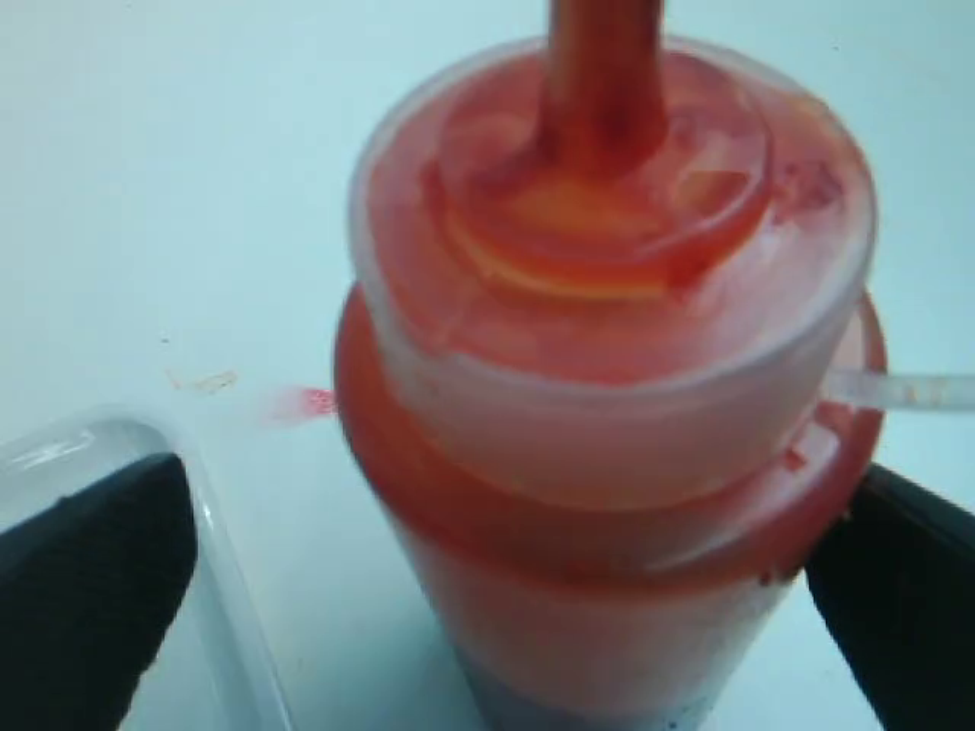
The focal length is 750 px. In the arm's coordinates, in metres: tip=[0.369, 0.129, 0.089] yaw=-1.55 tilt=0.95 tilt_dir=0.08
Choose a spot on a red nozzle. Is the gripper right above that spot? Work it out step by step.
Red nozzle: pixel (605, 78)
Spot straight below the gripper: (496, 547)
Error right in the picture ≈ 0.013 m
Error up in the picture ≈ 0.019 m
Picture right, in the arm's axes = (cos(yaw), sin(yaw)) = (cos(-1.55), sin(-1.55)) = (0.021, -1.000)
Picture up, in the arm's axes = (-sin(yaw), cos(yaw)) = (1.000, 0.021)
Move = error right * picture right + error up * picture up = 0.013 * (0.021, -1.000) + 0.019 * (1.000, 0.021) = (0.019, -0.013) m
Target = tip + move = (0.369, 0.129) + (0.019, -0.013) = (0.388, 0.116) m
Length of the move = sqrt(0.019^2 + (-0.013)^2) = 0.023 m
Lined up (within 0.02 m)? 0.023 >= 0.02, so no
